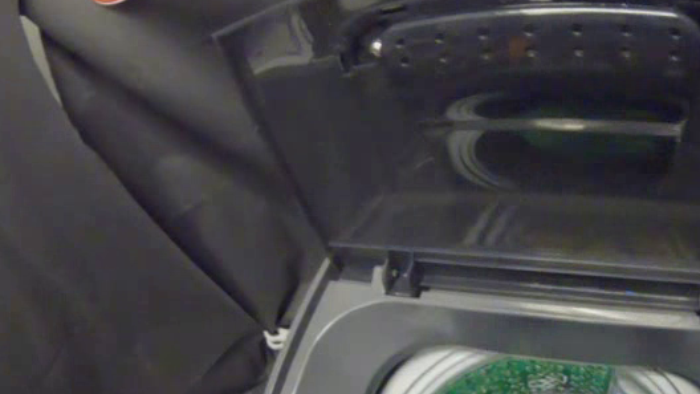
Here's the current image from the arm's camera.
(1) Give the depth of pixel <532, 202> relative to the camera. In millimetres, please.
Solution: 228 mm
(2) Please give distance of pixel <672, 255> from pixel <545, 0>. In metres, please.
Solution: 0.175 m
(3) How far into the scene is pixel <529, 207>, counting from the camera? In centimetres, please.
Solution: 23.1 cm
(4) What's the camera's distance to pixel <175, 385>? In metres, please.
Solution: 1.002 m
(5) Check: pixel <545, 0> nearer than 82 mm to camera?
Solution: Nope
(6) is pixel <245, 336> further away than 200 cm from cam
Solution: Nope
